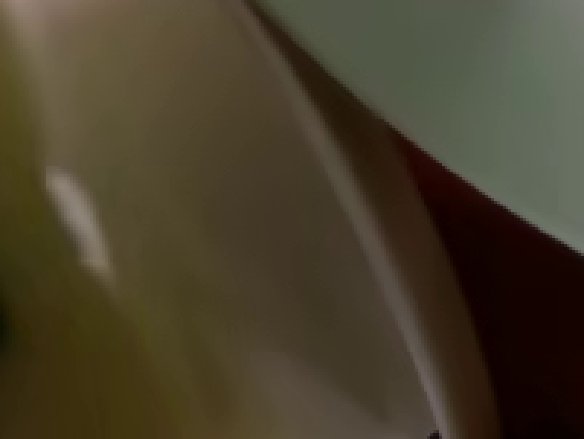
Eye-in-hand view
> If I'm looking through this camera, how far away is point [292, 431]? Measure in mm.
It's about 123 millimetres away.
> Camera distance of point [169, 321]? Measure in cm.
It's about 13.1 centimetres away.
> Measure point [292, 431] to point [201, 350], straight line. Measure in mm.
I'd say 16 millimetres.
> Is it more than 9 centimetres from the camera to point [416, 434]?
yes
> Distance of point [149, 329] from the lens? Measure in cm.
I'd estimate 13.4 centimetres.
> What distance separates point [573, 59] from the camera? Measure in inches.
Roughly 3.1 inches from the viewpoint.
